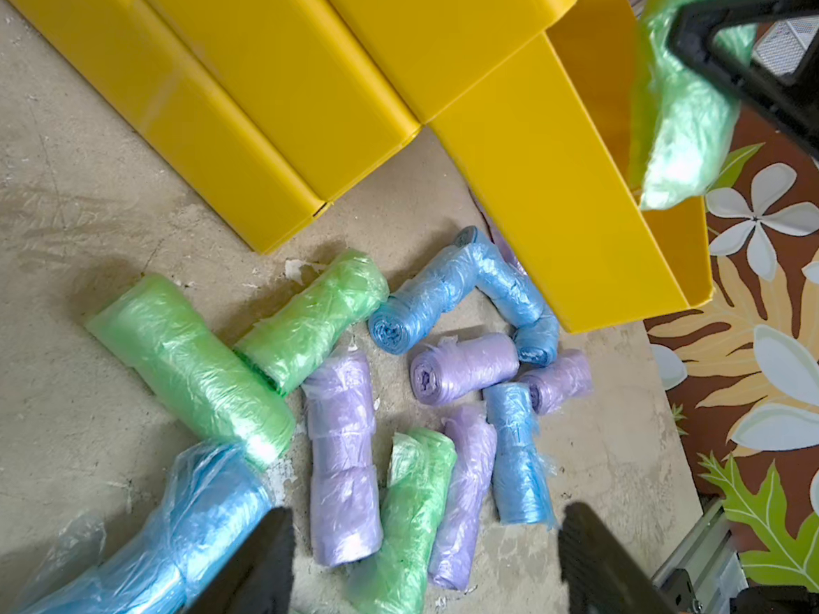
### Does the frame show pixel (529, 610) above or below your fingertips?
Below

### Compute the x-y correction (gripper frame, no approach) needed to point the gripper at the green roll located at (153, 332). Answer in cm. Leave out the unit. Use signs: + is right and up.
[-12.8, -3.3]

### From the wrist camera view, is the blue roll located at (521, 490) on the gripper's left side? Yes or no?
No

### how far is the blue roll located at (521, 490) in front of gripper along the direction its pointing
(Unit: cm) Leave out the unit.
18.5

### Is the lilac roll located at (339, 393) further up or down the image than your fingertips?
Up

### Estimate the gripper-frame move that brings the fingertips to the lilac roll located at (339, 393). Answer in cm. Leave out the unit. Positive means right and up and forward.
[-5.5, -9.5, 14.8]

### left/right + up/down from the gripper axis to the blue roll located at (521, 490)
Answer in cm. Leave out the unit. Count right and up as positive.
[6.5, -21.5]

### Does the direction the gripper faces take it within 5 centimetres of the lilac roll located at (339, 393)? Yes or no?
No

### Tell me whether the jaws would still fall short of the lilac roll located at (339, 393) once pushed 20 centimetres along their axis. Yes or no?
No

